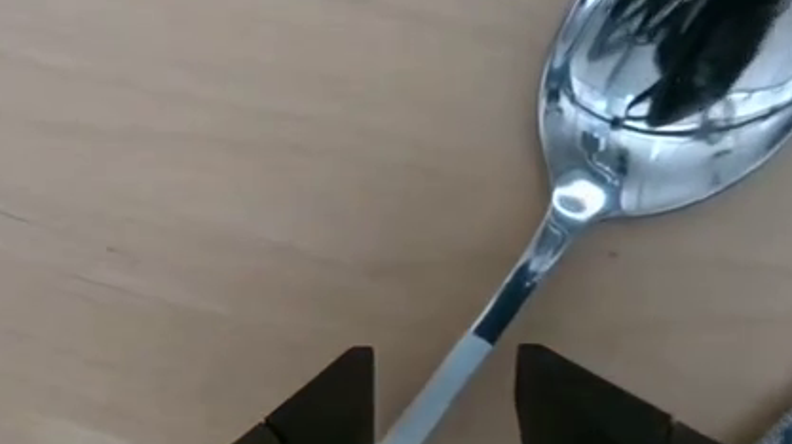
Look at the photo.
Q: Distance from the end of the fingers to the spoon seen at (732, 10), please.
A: 3 inches
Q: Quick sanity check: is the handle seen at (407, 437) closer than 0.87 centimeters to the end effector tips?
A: no
